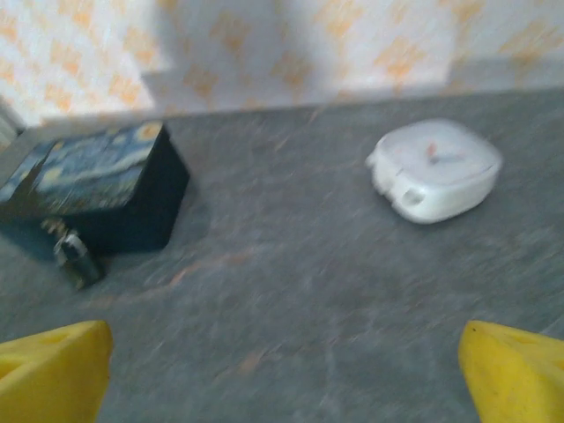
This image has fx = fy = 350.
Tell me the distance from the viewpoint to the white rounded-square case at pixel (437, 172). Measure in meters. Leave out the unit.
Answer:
0.289
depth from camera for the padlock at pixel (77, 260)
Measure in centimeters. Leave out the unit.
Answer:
33.3
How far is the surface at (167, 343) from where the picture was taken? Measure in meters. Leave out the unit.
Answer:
0.287
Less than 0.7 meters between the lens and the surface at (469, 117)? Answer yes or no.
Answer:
yes
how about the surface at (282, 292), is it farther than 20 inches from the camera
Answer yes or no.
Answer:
no
